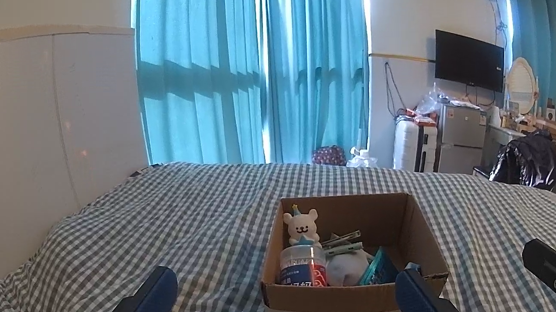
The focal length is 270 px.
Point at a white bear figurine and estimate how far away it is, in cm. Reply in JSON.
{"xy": [301, 224], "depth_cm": 40.5}
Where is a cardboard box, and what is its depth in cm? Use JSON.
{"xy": [390, 221], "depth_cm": 42.2}
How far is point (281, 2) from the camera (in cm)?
191.9
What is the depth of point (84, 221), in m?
0.471
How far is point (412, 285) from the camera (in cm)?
9.0
